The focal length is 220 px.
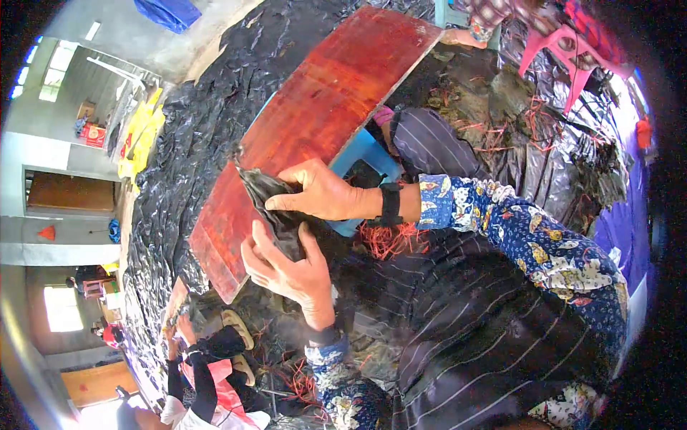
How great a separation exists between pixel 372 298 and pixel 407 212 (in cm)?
25.0

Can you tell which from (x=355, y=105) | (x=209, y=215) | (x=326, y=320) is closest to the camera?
(x=326, y=320)

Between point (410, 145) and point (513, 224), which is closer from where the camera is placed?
point (513, 224)

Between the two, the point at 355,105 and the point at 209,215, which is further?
the point at 209,215

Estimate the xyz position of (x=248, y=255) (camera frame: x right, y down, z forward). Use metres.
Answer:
(-0.110, 0.057, 0.283)

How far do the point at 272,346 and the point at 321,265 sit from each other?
3.221ft

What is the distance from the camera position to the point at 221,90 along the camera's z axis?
47.74 inches

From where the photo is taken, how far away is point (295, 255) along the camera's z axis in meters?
0.314

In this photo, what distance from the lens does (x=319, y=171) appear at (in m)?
0.265

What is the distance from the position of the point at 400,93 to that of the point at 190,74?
1.805 metres

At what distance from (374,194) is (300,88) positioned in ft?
1.167

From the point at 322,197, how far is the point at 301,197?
0.027m

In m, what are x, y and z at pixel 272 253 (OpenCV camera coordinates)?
(-0.073, 0.051, 0.273)

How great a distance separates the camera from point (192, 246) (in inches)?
23.33

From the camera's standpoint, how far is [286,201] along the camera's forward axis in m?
0.278

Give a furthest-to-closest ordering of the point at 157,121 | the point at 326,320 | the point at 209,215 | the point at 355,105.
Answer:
the point at 157,121 → the point at 209,215 → the point at 355,105 → the point at 326,320

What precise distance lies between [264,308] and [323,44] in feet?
3.668

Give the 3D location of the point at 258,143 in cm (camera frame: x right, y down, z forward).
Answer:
(-17.0, -16.6, 49.5)

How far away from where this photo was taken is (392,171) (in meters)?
0.700

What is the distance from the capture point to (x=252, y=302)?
3.340 feet

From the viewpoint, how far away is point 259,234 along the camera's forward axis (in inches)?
10.71

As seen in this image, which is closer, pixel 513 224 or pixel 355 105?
pixel 513 224

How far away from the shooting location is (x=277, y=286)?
29.1 cm
